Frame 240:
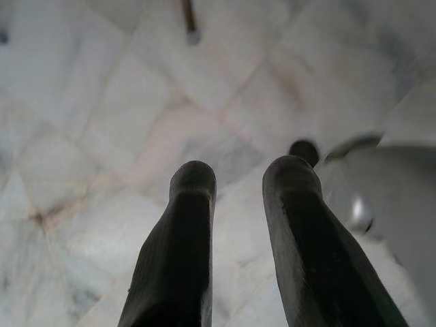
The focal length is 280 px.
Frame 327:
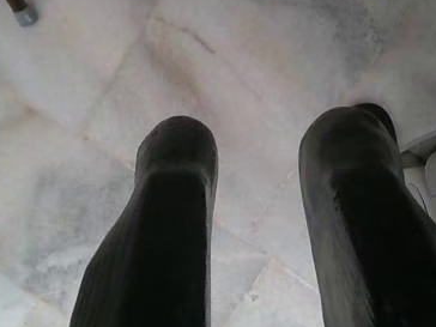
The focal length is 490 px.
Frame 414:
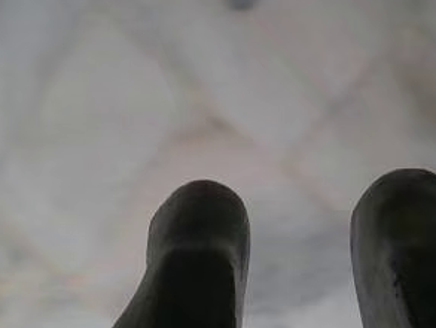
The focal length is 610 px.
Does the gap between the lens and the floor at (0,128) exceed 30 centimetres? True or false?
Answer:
true
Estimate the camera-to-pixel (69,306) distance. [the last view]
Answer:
65.4 centimetres
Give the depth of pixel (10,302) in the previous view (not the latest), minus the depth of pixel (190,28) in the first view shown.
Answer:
17.1 centimetres
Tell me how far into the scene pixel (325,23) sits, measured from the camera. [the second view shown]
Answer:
58.6 centimetres
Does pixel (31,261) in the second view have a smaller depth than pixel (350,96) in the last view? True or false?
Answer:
false
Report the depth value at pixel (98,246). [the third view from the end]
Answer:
65.7 centimetres
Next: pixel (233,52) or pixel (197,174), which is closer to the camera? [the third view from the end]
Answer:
pixel (197,174)
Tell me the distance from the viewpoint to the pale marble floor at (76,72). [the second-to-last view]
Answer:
64.8 centimetres
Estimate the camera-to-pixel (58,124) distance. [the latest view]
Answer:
64.7 centimetres
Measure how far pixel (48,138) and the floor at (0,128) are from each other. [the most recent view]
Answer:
5.2 centimetres
